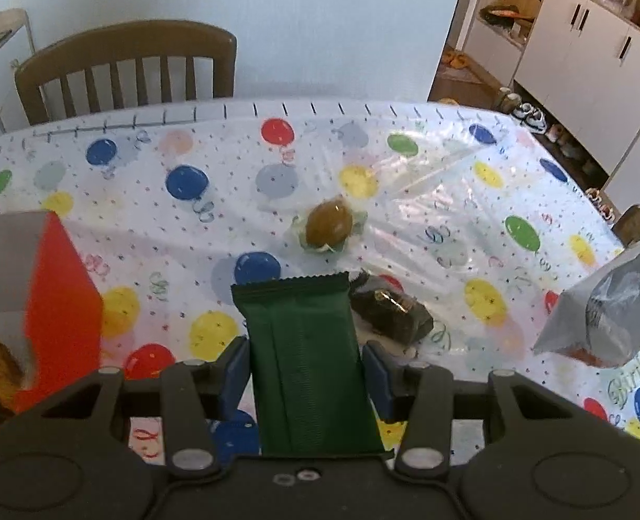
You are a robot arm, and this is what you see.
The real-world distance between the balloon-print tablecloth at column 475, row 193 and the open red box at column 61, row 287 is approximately 41.7 cm.
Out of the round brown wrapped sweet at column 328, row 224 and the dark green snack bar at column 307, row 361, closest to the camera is the dark green snack bar.
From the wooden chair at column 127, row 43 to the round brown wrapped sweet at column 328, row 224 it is 58.8 cm.
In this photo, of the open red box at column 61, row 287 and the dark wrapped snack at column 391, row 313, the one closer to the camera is the open red box.
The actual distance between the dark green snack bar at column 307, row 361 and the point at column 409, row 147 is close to 37.8 cm.
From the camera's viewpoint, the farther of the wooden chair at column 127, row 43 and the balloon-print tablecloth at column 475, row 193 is the wooden chair.
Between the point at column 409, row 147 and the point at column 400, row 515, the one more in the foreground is the point at column 400, row 515.
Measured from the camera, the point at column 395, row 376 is 11.2 cm away.
